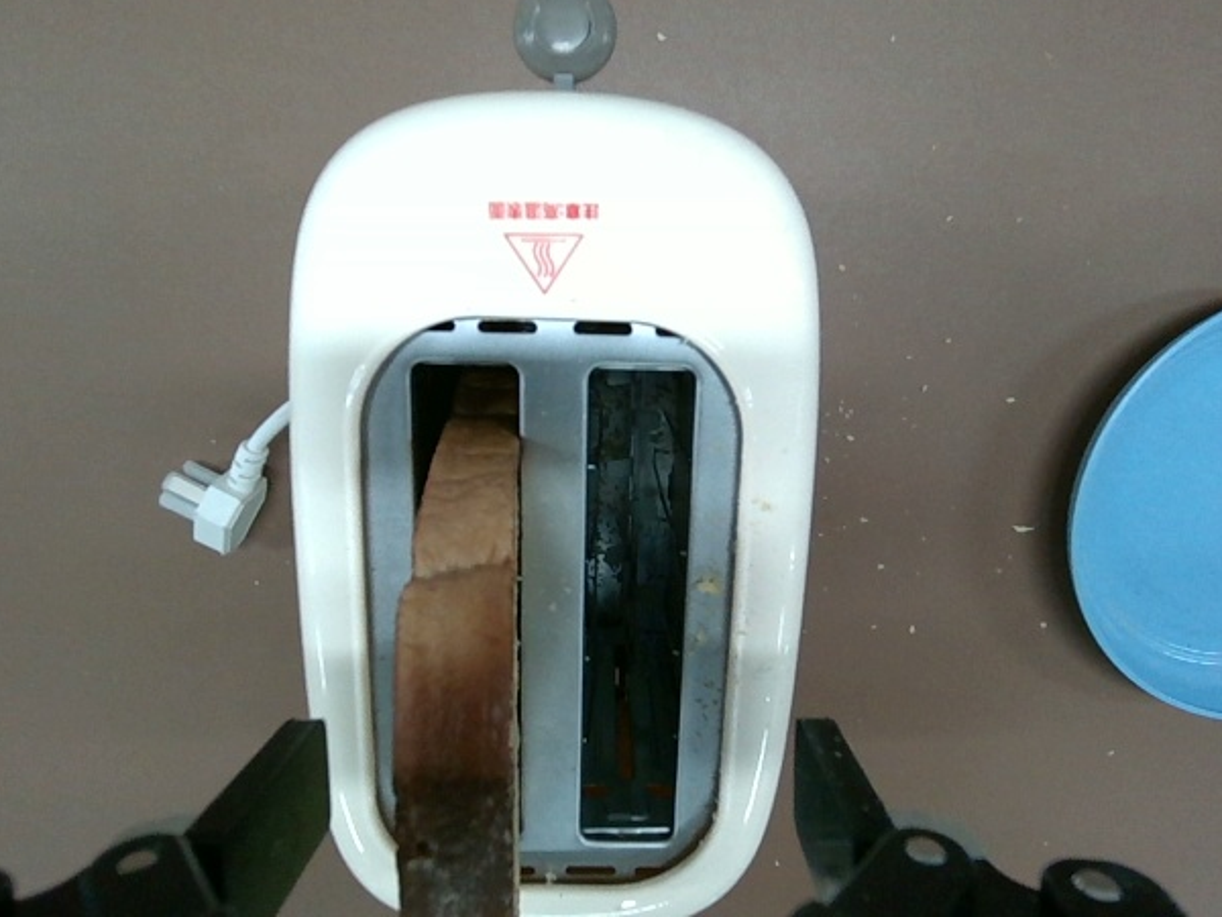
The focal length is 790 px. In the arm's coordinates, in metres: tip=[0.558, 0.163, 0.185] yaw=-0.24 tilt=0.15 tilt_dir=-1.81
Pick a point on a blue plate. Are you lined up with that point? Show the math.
Blue plate: pixel (1180, 530)
Going straight down, the gripper lands at: (572, 649)
Offset right in the image: about 0.267 m
Offset up in the image: about -0.031 m (measured in the arm's xy plane; from this camera angle, the point appears above the landing spot)
Image right, in the arm's axes = (cos(yaw), sin(yaw)) = (cos(-0.24), sin(-0.24)) = (0.971, -0.238)
Image up, in the arm's axes = (-sin(yaw), cos(yaw)) = (0.238, 0.971)
Move = offset right * image right + offset up * image up = 0.267 * (0.971, -0.238) + (-0.031) * (0.238, 0.971) = (0.252, -0.094) m
Goal = tip + move = (0.558, 0.163) + (0.252, -0.094) = (0.810, 0.069) m
Length of the move = sqrt(0.252^2 + (-0.094)^2) = 0.269 m
Lined up (within 0.02 m)? 0.269 >= 0.02, so no
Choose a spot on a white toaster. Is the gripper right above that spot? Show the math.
White toaster: pixel (557, 204)
Going straight down, the gripper lands at: (572, 649)
Offset right in the image: about 0.001 m
Offset up in the image: about 0.107 m
Image right, in the arm's axes = (cos(yaw), sin(yaw)) = (cos(-0.24), sin(-0.24)) = (0.971, -0.238)
Image up, in the arm's axes = (-sin(yaw), cos(yaw)) = (0.238, 0.971)
Move = offset right * image right + offset up * image up = 0.001 * (0.971, -0.238) + 0.107 * (0.238, 0.971) = (0.026, 0.104) m
Goal = tip + move = (0.558, 0.163) + (0.026, 0.104) = (0.584, 0.267) m
Length of the move = sqrt(0.026^2 + 0.104^2) = 0.107 m
Lined up (within 0.02 m)? 0.107 >= 0.02, so no
